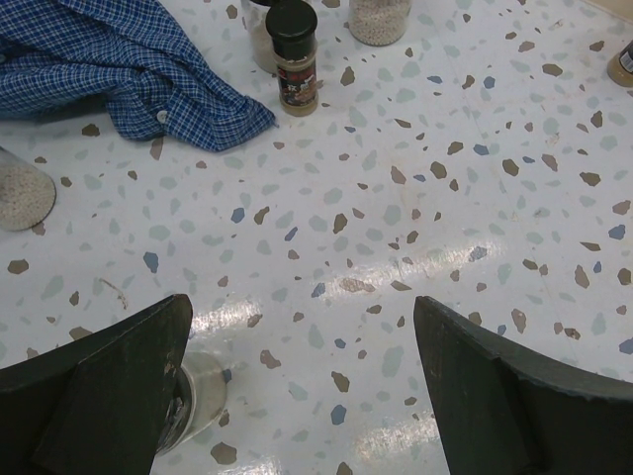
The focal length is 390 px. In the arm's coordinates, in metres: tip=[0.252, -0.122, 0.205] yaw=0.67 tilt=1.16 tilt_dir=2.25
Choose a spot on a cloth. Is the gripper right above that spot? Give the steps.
Cloth: pixel (66, 49)
Where the gripper would land: (316, 338)
Offset right in the picture ~ -0.235 m
Offset up in the picture ~ 0.259 m
Picture right, in the arm's axes = (cos(yaw), sin(yaw)) = (cos(0.67), sin(0.67)) = (0.784, 0.621)
Picture up, in the arm's axes = (-sin(yaw), cos(yaw)) = (-0.621, 0.784)
Move = offset right * picture right + offset up * picture up = -0.235 * (0.784, 0.621) + 0.259 * (-0.621, 0.784) = (-0.345, 0.057) m
Target = tip + move = (0.252, -0.122) + (-0.345, 0.057) = (-0.093, -0.065) m
Length of the move = sqrt((-0.345)**2 + 0.057**2) = 0.350 m
Lined up (within 0.02 m)? 0.350 >= 0.02, so no
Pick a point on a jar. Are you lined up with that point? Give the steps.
Jar: pixel (377, 20)
Where the gripper would land: (316, 338)
Offset right in the picture ~ 0.062 m
Offset up in the picture ~ 0.310 m
Picture right, in the arm's axes = (cos(yaw), sin(yaw)) = (cos(0.67), sin(0.67)) = (0.784, 0.621)
Picture up, in the arm's axes = (-sin(yaw), cos(yaw)) = (-0.621, 0.784)
Move = offset right * picture right + offset up * picture up = 0.062 * (0.784, 0.621) + 0.310 * (-0.621, 0.784) = (-0.144, 0.282) m
Target = tip + move = (0.252, -0.122) + (-0.144, 0.282) = (0.108, 0.160) m
Length of the move = sqrt((-0.144)**2 + 0.282**2) = 0.317 m
Lined up (within 0.02 m)? 0.317 >= 0.02, so no
